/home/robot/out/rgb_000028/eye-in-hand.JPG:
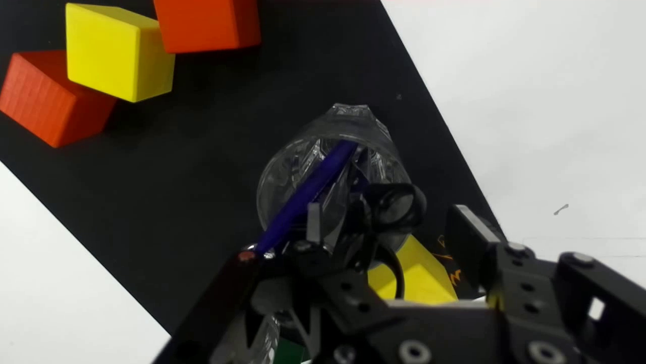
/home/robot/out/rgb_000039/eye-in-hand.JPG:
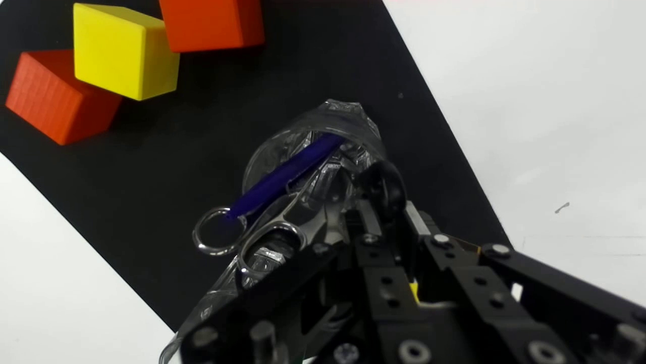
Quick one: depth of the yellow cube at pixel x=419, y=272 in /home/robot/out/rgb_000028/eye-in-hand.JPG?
Close to 0.257 m.
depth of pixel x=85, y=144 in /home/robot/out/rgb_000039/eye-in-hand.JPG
Its depth is about 0.322 m.
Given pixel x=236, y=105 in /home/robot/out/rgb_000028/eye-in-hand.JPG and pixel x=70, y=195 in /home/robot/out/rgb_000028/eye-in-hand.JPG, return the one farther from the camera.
The more distant is pixel x=70, y=195 in /home/robot/out/rgb_000028/eye-in-hand.JPG.
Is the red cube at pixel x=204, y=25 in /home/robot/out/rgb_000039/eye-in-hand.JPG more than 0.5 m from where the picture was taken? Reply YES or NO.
NO.
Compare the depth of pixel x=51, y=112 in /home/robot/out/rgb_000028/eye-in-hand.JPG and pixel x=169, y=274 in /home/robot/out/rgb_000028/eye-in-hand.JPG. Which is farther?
Pixel x=169, y=274 in /home/robot/out/rgb_000028/eye-in-hand.JPG.
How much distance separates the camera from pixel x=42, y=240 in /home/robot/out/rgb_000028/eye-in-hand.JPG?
Estimated at 0.375 m.
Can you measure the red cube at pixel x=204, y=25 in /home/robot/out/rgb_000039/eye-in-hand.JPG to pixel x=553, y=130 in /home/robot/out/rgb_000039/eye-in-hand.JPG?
Estimated: 0.254 m.
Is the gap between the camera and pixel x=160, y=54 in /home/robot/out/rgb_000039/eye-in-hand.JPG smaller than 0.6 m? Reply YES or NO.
YES.
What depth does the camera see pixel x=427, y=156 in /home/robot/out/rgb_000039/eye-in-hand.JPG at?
That's 0.277 m.
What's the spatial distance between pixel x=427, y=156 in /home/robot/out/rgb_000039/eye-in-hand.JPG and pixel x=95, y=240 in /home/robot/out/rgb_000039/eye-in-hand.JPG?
Close to 0.349 m.
